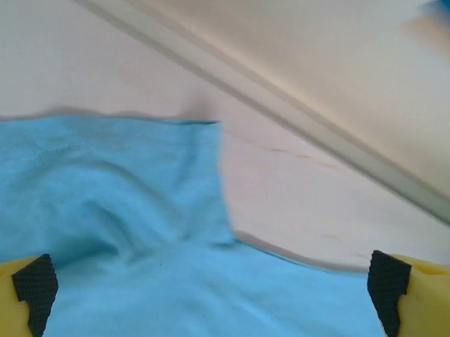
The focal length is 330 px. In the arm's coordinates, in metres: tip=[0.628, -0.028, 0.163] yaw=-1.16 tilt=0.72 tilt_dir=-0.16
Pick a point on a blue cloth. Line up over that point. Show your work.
Blue cloth: at (115, 195)
Where the gripper would land: (122, 229)
Error right in the picture ≈ -0.006 m
Error up in the picture ≈ 0.022 m
Picture right, in the arm's axes = (cos(yaw), sin(yaw)) = (cos(-1.16), sin(-1.16)) = (0.399, -0.917)
Picture up, in the arm's axes = (-sin(yaw), cos(yaw)) = (0.917, 0.399)
Move = error right × picture right + error up × picture up = -0.006 × (0.399, -0.917) + 0.022 × (0.917, 0.399) = (0.018, 0.014) m
New position = tip + move = (0.628, -0.028) + (0.018, 0.014) = (0.646, -0.014) m
Distance to move = √(0.018² + 0.014²) = 0.023 m
Already lined up (within 0.02 m)? 0.023 ≥ 0.02, so no
